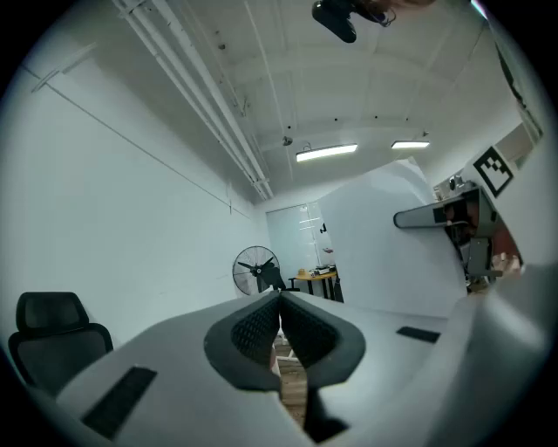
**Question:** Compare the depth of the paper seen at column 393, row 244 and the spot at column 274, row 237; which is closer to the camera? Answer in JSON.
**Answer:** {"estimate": "paper seen at column 393, row 244"}

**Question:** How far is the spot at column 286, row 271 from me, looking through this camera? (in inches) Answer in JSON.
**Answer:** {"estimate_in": 124.4}

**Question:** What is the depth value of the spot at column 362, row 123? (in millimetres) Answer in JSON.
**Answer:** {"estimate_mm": 2377}

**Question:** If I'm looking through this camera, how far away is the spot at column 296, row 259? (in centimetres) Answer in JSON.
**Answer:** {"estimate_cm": 314.8}

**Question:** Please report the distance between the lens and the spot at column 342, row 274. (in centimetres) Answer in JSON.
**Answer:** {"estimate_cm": 21.4}

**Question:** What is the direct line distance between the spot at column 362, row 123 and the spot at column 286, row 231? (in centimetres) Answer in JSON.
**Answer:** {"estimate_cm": 330.8}

